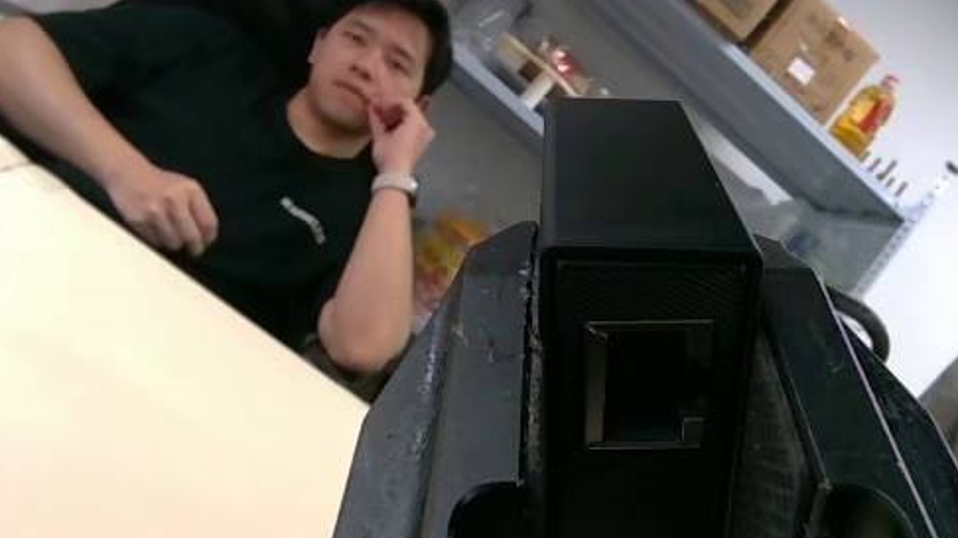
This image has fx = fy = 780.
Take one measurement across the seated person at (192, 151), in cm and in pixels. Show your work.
Physical size ≈ 45.9 cm
Edges: (17, 127), (417, 183)
Apparent size = √((417 - 17)² + (183 - 127)²) = 404 px
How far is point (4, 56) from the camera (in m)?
0.881
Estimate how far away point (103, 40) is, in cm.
94.9
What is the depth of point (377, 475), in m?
0.063
